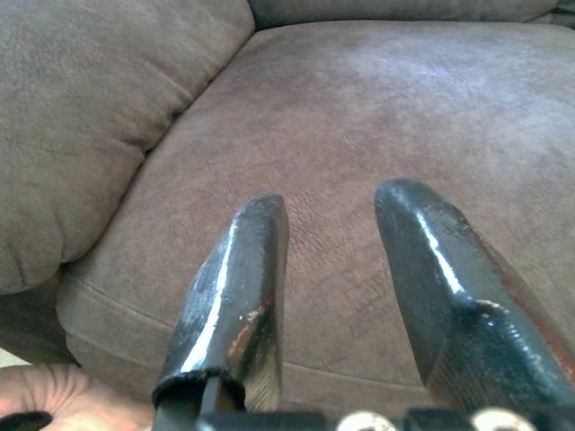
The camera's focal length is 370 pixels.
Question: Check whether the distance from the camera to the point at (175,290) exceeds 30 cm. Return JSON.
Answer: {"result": false}

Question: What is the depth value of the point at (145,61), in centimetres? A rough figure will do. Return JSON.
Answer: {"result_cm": 33}

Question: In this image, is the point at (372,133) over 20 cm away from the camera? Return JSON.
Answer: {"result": true}

